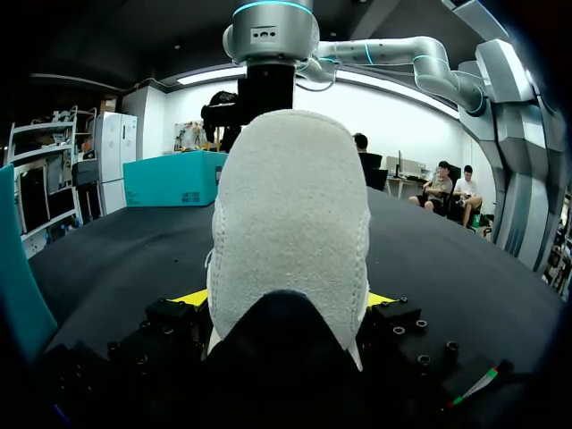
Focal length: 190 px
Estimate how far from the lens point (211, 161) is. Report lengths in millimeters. 463 mm.
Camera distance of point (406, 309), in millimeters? 63 mm.
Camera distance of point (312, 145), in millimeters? 67 mm.
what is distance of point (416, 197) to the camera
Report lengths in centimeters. 227.9 cm.
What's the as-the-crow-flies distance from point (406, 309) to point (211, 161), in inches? 20.1 in.
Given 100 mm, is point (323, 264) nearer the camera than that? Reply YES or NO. YES.
